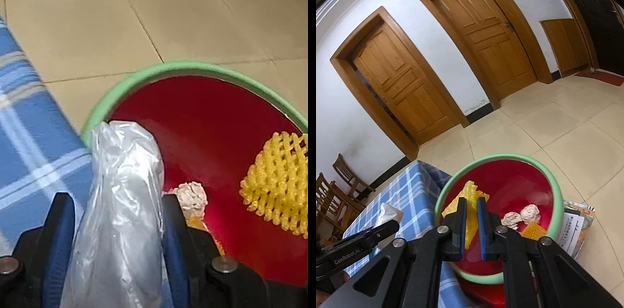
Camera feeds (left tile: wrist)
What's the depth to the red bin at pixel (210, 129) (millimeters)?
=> That's 385 millimeters.
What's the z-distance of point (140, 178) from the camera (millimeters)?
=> I'd estimate 108 millimeters.
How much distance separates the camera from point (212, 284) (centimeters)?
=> It's roughly 7.8 centimeters from the lens.
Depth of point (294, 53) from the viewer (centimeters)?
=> Roughly 138.4 centimeters from the viewpoint.
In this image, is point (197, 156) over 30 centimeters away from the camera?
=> yes
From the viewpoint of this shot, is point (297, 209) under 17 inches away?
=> yes
